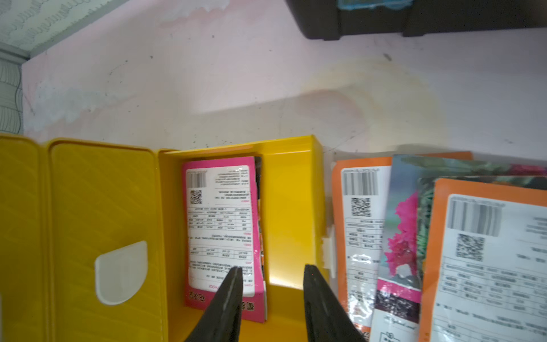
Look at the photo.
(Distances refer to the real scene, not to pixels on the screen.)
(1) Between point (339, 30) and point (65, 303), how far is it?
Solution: Best guess: 28.2cm.
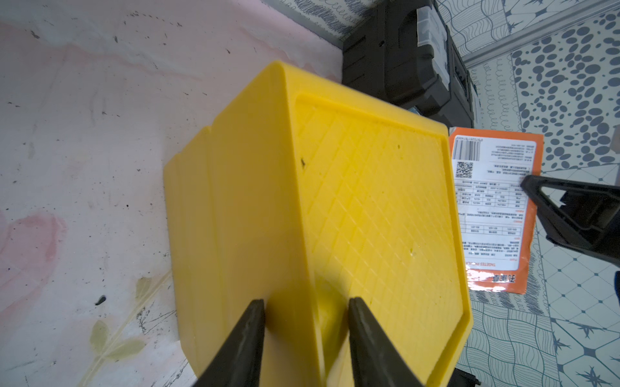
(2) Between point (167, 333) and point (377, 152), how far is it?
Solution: Best guess: 26.5cm.
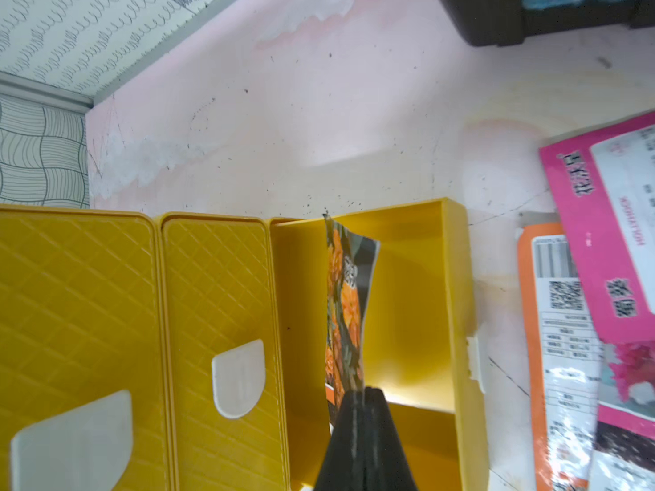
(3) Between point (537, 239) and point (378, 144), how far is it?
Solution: Best guess: 14.1cm.
